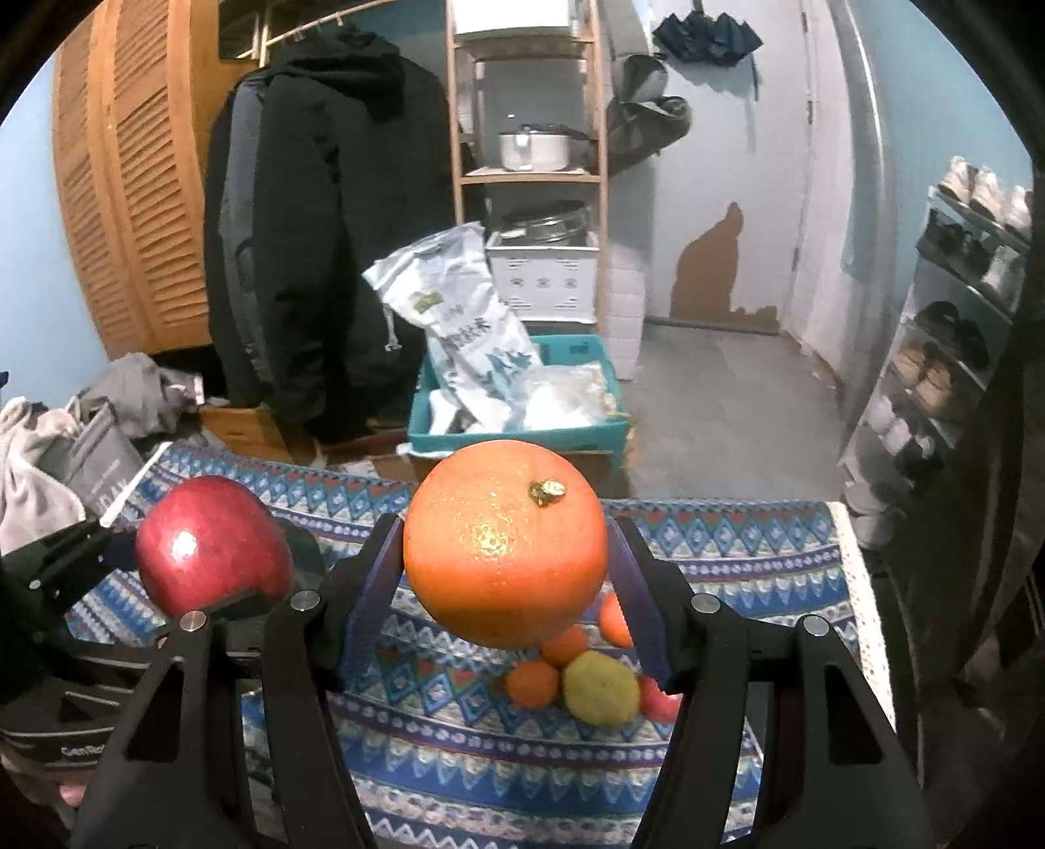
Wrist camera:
The orange and the patterned cloth differ in depth, and the closer of them is the orange.
The orange is approximately 0.06m in width.
The patterned cloth seen at (456, 750) and the orange seen at (506, 542) are 0.31m apart.
